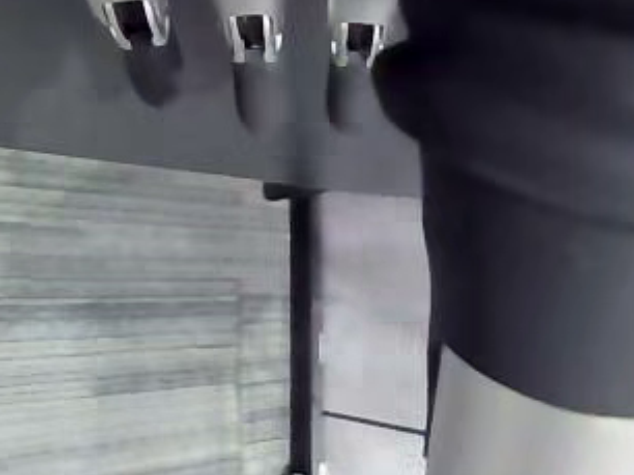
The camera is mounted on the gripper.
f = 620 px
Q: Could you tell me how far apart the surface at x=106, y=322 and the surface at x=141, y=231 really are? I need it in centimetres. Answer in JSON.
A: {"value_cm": 10.1}
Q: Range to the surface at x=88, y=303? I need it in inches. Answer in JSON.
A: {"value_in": 26.0}
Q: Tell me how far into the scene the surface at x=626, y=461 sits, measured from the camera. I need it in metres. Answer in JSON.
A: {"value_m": 0.065}
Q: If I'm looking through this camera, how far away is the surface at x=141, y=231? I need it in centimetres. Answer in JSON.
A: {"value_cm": 69.6}
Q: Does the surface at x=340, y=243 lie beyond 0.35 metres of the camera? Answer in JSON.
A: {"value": true}
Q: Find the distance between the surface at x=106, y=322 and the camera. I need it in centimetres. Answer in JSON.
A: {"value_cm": 67.0}
